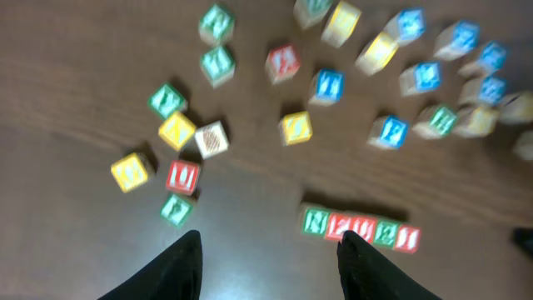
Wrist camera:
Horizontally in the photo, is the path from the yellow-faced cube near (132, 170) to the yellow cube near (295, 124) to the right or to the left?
right

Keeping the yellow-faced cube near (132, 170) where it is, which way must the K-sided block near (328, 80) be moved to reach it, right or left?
left

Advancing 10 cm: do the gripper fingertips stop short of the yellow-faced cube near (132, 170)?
Yes.

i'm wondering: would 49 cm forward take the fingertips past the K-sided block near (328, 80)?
Yes.

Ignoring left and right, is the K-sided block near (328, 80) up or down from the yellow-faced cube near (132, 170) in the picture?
up

